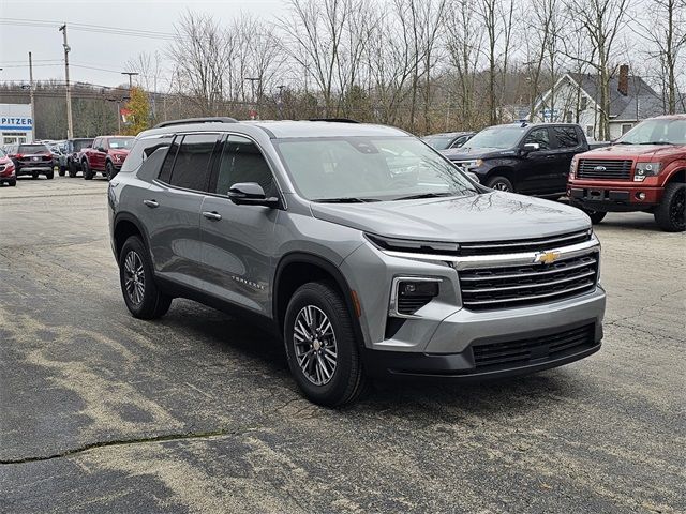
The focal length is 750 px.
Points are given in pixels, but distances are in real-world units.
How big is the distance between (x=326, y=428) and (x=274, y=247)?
1318 mm

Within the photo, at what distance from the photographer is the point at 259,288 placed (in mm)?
5254

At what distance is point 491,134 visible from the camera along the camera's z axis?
53.7 feet

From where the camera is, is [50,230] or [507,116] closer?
[50,230]

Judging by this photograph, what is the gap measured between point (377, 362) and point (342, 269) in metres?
0.59

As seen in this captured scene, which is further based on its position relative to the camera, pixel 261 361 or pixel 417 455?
pixel 261 361

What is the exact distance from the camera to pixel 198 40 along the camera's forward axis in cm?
4344

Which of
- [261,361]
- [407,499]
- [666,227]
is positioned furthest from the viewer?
[666,227]

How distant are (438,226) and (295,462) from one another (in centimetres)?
156

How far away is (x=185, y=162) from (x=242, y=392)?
7.79ft

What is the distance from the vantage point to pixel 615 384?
16.8 feet

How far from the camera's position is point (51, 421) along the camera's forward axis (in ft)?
14.9

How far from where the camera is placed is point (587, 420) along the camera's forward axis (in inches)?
176

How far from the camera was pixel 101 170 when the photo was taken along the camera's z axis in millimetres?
32688

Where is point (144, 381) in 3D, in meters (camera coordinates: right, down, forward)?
(-1.40, 0.88, 5.27)

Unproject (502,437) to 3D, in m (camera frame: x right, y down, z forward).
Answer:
(0.90, 1.02, 4.23)

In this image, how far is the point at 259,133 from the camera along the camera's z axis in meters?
5.70

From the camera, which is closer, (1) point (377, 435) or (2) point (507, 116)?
(1) point (377, 435)

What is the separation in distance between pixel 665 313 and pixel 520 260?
357 cm

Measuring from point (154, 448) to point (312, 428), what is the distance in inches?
35.3

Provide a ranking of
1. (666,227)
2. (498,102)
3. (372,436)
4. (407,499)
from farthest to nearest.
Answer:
(498,102)
(666,227)
(372,436)
(407,499)

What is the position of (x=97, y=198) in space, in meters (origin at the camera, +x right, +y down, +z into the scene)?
(-7.43, -1.77, 22.62)

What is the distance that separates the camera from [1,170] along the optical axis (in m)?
27.9
